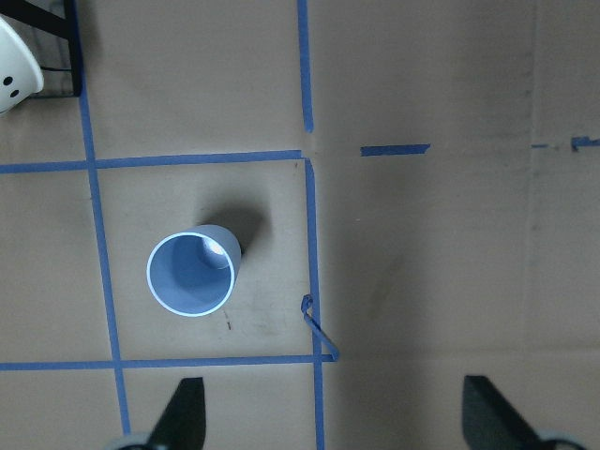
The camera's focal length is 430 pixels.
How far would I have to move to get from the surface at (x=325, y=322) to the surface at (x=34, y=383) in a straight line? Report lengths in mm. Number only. 366
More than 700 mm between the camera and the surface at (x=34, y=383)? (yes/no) no
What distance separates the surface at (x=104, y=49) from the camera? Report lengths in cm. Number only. 45.5
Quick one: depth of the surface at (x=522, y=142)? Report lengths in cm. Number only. 45.9
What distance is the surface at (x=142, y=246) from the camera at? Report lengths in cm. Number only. 49.4
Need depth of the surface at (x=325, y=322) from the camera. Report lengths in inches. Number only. 19.8
